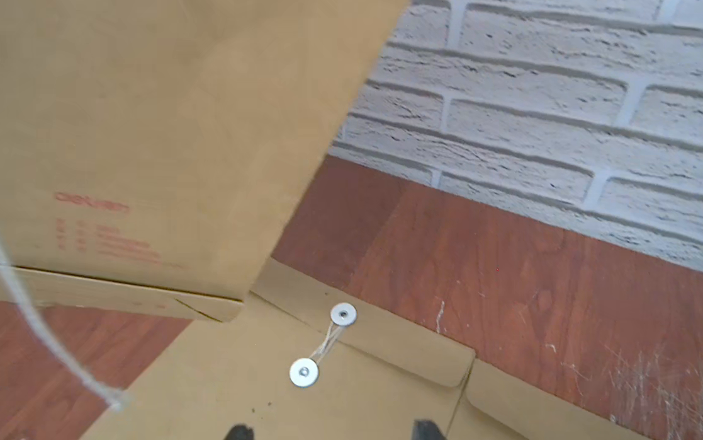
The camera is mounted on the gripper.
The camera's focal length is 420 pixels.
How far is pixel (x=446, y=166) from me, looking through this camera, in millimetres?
~505 mm

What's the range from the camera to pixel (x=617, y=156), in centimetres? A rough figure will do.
~42 cm

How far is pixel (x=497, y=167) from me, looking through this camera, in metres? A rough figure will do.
~0.48 m

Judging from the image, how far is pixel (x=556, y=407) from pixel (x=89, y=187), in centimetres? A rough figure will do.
~34 cm

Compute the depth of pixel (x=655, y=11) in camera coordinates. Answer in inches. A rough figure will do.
~14 in

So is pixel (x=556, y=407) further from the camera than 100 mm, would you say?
Yes

